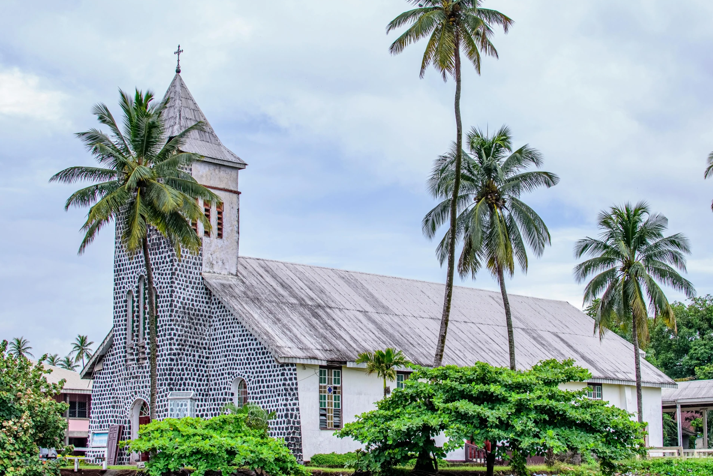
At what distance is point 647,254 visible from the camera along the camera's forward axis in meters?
39.6

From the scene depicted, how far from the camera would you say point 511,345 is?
3406 centimetres

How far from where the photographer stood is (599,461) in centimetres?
2718

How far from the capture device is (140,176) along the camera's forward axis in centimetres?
2875

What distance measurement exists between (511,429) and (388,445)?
318cm

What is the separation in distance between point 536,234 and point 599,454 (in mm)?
14181

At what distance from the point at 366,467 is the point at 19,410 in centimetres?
866

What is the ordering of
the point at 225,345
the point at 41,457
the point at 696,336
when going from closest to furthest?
the point at 41,457 → the point at 225,345 → the point at 696,336

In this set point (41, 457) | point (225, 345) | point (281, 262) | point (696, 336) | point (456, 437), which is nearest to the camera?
point (456, 437)

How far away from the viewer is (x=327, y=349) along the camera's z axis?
97.6 ft

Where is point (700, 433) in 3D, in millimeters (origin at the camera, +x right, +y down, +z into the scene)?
(21571, 12262, 55383)

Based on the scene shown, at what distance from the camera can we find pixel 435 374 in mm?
22928

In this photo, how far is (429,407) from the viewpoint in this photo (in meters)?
22.9

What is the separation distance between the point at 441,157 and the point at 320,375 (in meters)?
10.3

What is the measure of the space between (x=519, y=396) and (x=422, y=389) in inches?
103

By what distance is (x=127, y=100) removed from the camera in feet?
98.2

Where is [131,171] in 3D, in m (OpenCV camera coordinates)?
(-7.36, -2.17, 29.45)

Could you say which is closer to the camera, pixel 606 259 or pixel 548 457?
pixel 548 457

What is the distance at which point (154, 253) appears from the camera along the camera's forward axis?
3227 centimetres

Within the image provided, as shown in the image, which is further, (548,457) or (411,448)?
(548,457)

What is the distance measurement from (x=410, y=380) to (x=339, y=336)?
8.28 meters

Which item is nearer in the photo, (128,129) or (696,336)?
(128,129)

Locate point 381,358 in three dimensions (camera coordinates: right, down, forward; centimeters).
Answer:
(80, 391, 2888)
